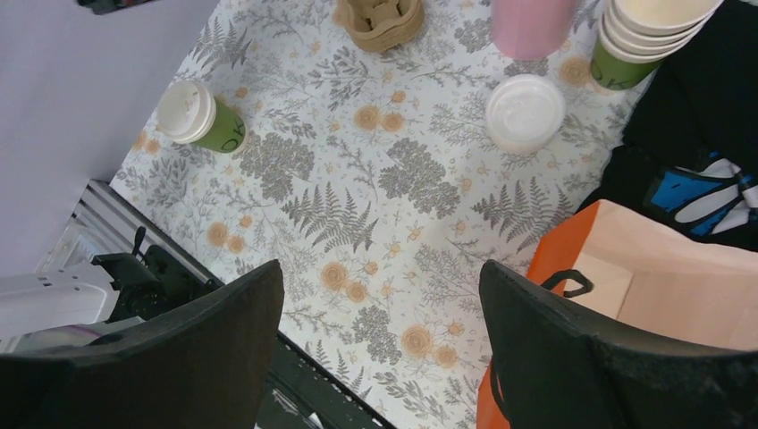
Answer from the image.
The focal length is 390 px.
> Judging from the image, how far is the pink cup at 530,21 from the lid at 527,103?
92 mm
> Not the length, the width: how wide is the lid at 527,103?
96 mm
